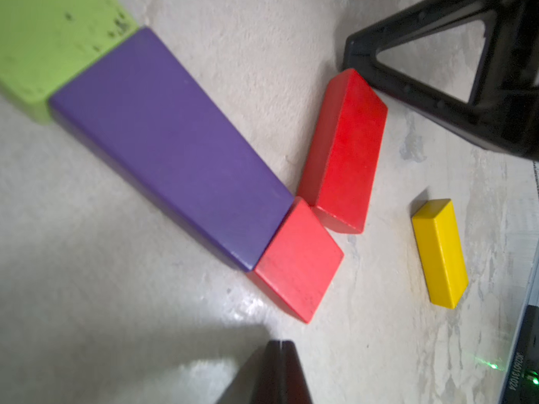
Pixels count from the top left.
the purple block at column 134, row 105 how wide
Use centimetres.
about 2.9 cm

Could you check which is nearer to the camera, the purple block at column 134, row 105 or the small red block at column 294, row 271?
the purple block

What's the camera depth reading for the long red block at column 335, row 187 in centimetres?
about 10.2 cm

